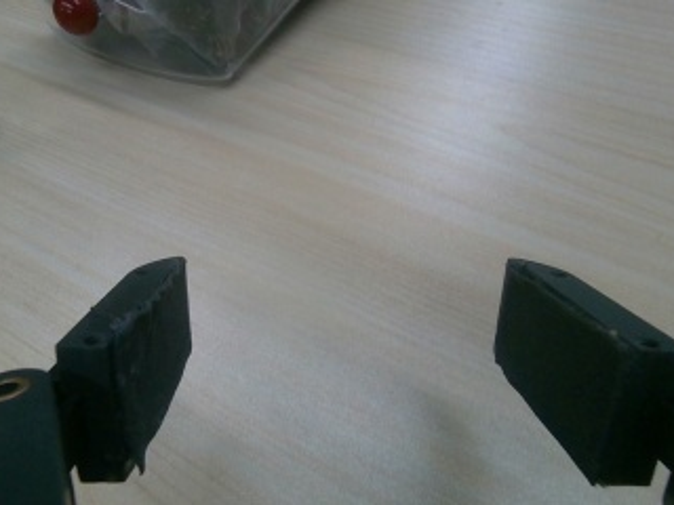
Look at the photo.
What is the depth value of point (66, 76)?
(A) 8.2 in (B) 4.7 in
(A) 8.2 in
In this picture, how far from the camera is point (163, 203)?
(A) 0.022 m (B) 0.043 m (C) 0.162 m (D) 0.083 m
(C) 0.162 m
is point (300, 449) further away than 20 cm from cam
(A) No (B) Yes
(A) No
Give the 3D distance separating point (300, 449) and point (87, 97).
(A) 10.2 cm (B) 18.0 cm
(B) 18.0 cm
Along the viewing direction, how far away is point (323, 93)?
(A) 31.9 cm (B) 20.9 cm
(B) 20.9 cm
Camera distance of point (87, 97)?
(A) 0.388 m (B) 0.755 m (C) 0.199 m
(C) 0.199 m
